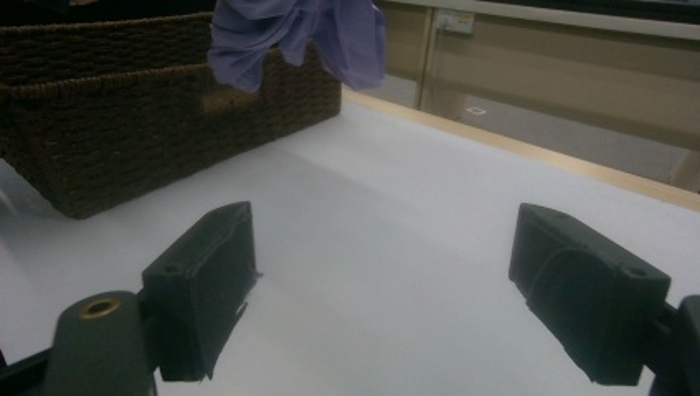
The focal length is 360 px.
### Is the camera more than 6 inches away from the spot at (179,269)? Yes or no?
no

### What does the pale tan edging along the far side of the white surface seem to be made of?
Wood

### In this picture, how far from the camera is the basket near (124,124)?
12.9 inches

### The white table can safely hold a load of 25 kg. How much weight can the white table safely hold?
25 kg

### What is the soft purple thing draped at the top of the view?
A piece of cloth

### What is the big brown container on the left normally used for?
It is normally used for storing or carrying things.

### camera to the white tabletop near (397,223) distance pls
13.5 inches

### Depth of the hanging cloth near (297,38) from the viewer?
10.9 inches

